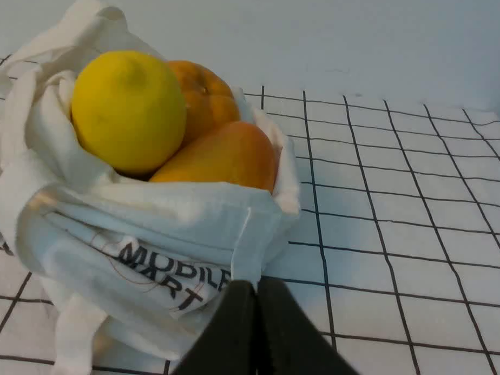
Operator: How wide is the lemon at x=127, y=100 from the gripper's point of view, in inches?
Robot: Maybe 2.6in.
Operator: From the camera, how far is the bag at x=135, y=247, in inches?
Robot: About 10.4in.
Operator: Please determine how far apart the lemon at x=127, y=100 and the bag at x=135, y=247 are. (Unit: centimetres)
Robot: Looks like 8.1cm.
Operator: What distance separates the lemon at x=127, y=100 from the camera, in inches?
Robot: Estimated at 10.7in.
